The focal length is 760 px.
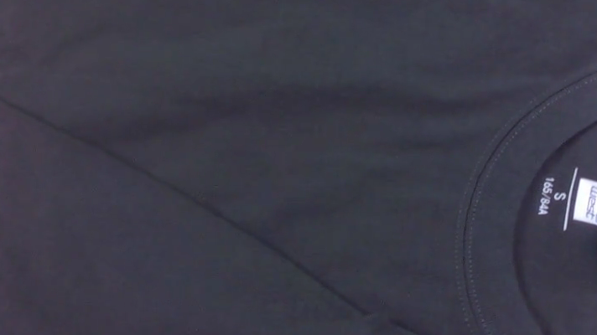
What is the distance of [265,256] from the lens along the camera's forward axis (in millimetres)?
347

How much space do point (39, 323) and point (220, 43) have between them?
0.160 metres

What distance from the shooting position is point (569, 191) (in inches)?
13.37

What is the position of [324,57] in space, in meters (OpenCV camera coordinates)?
(0.013, -0.055, 0.382)

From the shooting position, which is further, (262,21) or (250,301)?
(262,21)

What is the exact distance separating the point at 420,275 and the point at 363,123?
0.262ft

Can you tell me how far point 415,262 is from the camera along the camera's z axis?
337 millimetres

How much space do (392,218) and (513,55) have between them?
4.03 inches

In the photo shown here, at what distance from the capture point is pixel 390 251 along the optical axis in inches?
13.42

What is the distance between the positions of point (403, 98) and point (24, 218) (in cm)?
18.8

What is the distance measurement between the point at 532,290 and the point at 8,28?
29.1cm

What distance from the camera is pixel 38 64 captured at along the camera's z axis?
15.72 inches

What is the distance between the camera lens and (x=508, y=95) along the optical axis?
362mm

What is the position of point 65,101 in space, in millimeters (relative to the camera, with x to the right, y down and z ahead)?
(-114, -32, 389)

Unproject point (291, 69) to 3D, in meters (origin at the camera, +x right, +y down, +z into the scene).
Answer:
(-0.003, -0.048, 0.382)

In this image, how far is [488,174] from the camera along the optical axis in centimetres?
34.8

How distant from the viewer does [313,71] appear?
380 millimetres

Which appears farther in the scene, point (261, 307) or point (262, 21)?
point (262, 21)

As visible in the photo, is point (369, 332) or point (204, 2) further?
point (204, 2)

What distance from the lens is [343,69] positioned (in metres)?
0.379
